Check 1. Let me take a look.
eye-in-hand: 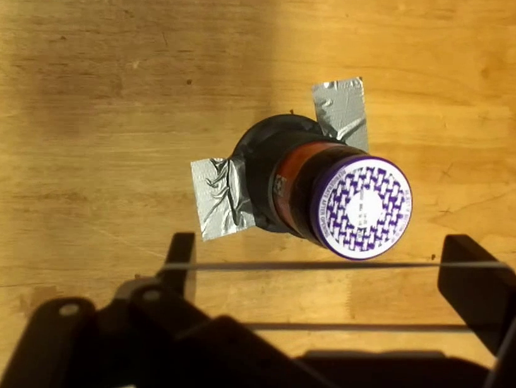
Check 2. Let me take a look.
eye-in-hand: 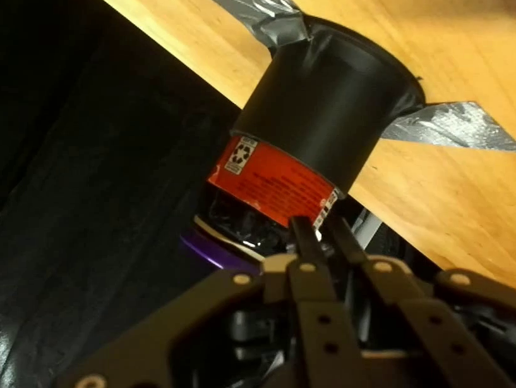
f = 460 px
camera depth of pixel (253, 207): 241 millimeters
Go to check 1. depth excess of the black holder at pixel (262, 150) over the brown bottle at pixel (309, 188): 88 millimeters
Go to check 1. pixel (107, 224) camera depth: 370 millimeters
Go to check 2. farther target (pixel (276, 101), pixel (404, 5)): Pixel (276, 101)
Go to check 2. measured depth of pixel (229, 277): 120 millimeters
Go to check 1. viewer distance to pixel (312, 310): 439 millimeters
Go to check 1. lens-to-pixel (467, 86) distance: 439 millimeters
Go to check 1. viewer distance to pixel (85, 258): 370 millimeters
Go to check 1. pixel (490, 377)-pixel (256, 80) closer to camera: Pixel (490, 377)
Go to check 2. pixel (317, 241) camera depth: 150 millimeters
